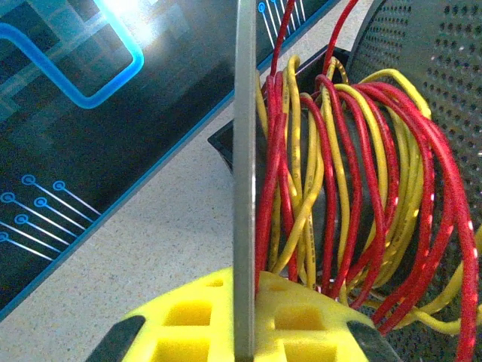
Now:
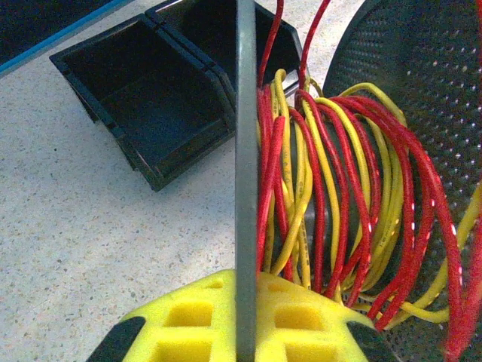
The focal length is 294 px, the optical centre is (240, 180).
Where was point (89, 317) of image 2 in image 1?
hidden
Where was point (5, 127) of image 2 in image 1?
[177, 195]
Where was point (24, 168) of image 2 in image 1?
[193, 225]
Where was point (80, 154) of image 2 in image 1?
[231, 210]
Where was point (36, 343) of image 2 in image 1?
out of view
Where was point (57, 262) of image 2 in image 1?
hidden
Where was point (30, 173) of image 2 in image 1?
[197, 229]
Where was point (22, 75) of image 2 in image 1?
[184, 154]
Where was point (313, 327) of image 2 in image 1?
on the gripper
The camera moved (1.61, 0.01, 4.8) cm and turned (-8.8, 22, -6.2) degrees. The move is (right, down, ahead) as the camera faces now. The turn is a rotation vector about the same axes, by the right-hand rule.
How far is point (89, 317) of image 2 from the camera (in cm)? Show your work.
Same point in image 1: hidden, so can't triangulate
Depth ≈ 27.1 cm
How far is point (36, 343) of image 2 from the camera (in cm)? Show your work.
Same point in image 1: out of view, so can't triangulate
Depth ≈ 26.0 cm
